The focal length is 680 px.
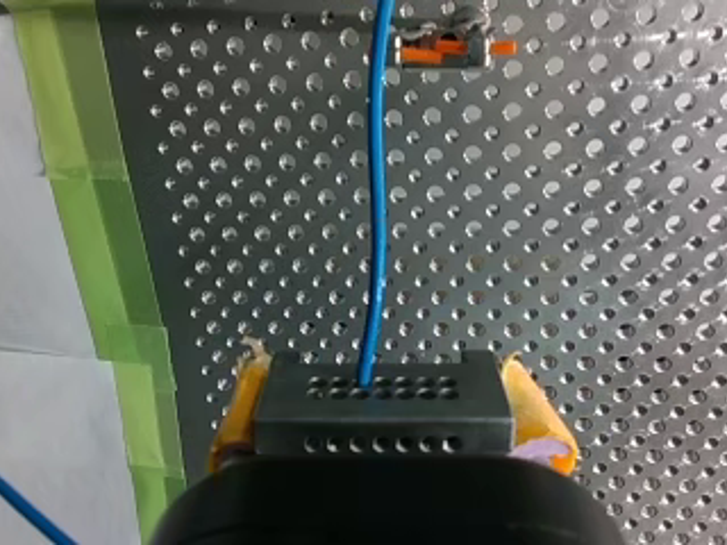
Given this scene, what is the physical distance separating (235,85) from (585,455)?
292 millimetres

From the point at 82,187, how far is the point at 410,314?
0.204m

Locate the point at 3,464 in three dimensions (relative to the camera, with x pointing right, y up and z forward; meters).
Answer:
(-0.266, -0.142, 0.508)

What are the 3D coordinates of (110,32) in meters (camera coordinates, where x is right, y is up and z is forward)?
(-0.133, 0.126, 0.367)

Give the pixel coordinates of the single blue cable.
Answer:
(375,228)

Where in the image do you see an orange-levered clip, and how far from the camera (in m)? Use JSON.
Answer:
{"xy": [448, 48], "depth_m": 0.187}

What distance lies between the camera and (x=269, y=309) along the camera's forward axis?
1.341 ft

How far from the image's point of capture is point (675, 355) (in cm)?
37.2

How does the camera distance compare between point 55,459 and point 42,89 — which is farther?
point 55,459

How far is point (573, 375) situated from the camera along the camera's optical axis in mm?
387

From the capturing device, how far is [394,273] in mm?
385

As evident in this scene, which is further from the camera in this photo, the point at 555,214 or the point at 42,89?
the point at 42,89

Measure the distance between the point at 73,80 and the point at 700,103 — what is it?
324 mm

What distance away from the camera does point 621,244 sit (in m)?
0.356

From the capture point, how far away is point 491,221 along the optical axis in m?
0.364

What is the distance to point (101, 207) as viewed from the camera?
1.330 feet

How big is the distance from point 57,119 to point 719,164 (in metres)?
0.351

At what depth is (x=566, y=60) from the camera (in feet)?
1.082

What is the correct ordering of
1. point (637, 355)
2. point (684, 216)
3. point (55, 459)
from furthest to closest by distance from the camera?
point (55, 459) → point (637, 355) → point (684, 216)
